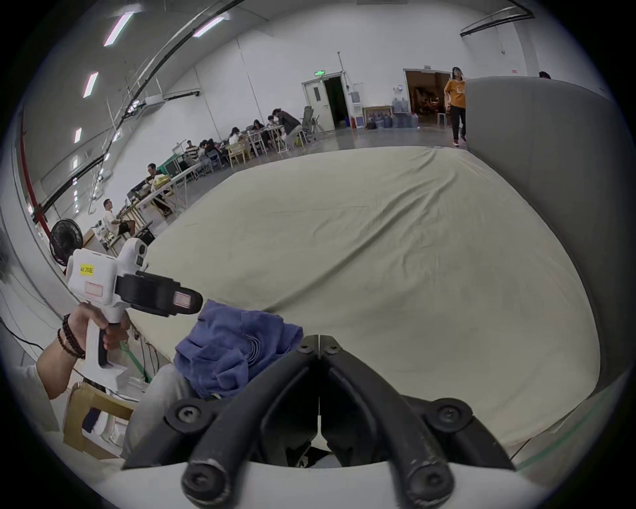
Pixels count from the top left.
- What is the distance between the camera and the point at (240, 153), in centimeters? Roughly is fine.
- 482 cm
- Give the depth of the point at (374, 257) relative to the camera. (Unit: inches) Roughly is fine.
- 16 in
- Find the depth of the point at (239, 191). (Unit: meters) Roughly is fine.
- 1.06 m
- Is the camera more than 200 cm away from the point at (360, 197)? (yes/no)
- no
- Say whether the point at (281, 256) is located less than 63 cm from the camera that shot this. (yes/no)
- yes
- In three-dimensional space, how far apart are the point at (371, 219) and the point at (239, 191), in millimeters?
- 885 mm
